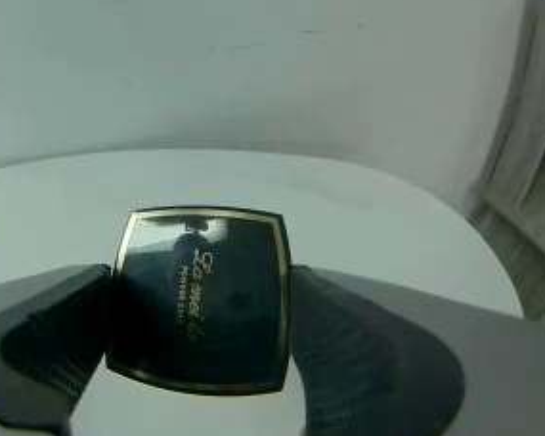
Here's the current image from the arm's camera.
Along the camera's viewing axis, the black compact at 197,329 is 97 mm out.
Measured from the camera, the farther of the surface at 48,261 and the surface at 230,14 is the surface at 230,14.
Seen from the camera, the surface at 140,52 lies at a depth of 394 mm.
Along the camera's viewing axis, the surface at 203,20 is 392 mm out.
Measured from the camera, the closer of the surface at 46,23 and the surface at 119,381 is the surface at 119,381.
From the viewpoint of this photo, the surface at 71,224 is 359 mm away.
